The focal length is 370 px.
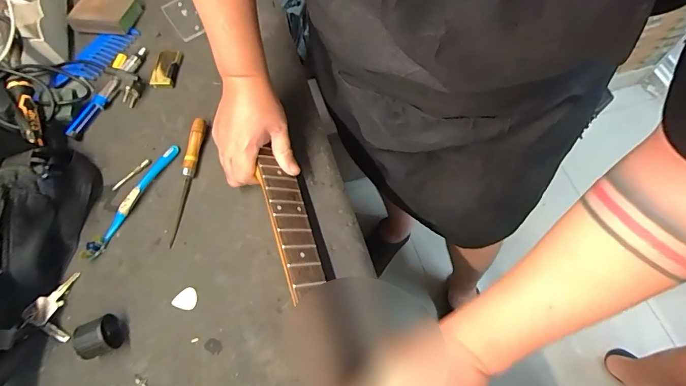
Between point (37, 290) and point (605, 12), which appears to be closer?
point (605, 12)

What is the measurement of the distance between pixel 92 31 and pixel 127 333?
0.518 m

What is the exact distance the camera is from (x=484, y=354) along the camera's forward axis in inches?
13.17

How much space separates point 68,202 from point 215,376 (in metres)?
0.301

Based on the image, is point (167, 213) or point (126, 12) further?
point (126, 12)

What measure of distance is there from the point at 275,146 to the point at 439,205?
29.7cm

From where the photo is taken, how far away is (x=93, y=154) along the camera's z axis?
1.835 feet

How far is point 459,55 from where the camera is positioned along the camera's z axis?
0.233m

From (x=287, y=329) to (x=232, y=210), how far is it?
0.586 ft

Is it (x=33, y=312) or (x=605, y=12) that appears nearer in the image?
(x=605, y=12)

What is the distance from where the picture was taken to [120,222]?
0.511 metres

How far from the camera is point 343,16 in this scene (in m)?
0.317

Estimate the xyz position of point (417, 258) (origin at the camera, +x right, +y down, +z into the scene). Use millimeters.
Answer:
(244, 216, 1229)

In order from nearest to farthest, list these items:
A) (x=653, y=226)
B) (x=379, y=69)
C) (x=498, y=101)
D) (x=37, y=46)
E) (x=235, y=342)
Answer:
(x=653, y=226), (x=379, y=69), (x=498, y=101), (x=235, y=342), (x=37, y=46)

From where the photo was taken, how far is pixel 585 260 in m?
0.299

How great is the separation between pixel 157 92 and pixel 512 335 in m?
0.599

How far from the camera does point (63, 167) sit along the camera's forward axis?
1.734ft

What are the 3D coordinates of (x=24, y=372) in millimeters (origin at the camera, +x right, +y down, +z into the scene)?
(-377, 213, 443)

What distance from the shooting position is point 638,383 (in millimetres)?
1013

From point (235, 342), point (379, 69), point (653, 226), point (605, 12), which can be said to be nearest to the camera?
point (605, 12)

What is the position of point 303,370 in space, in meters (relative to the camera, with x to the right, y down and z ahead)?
(-0.045, 0.200, 0.423)

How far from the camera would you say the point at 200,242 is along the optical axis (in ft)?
1.634

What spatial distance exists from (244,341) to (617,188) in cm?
40.5
